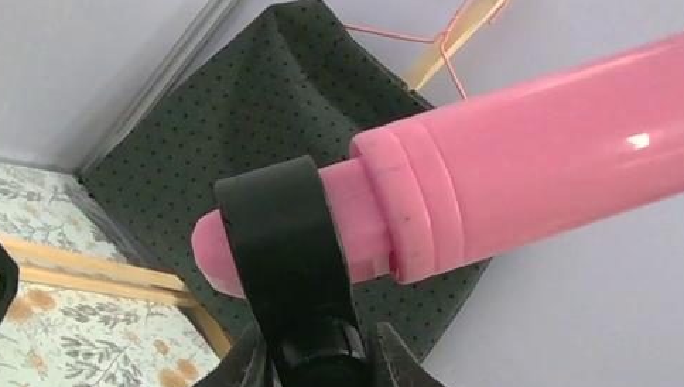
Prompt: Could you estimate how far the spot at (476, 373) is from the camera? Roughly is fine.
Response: about 0.72 meters

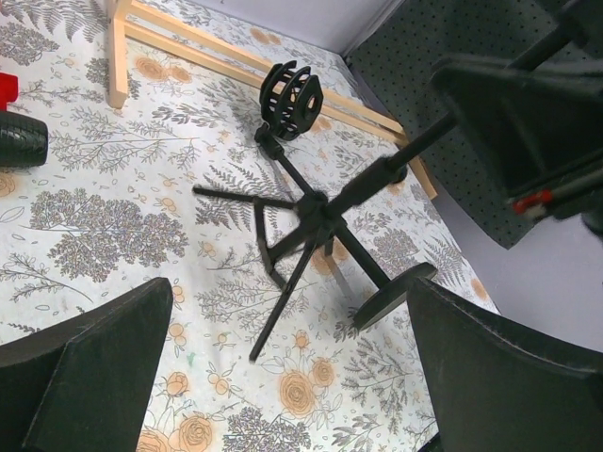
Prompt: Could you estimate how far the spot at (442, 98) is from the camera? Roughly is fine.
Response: about 0.22 meters

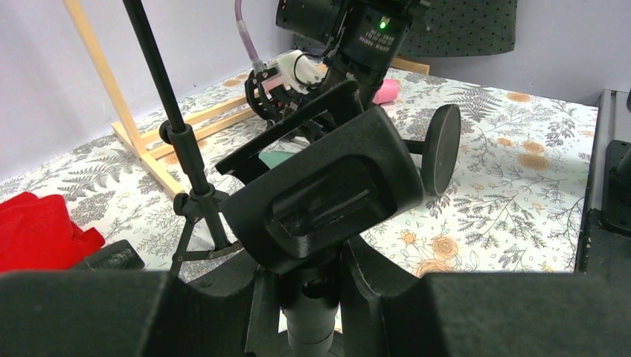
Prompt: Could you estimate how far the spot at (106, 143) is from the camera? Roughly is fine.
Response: about 0.55 meters

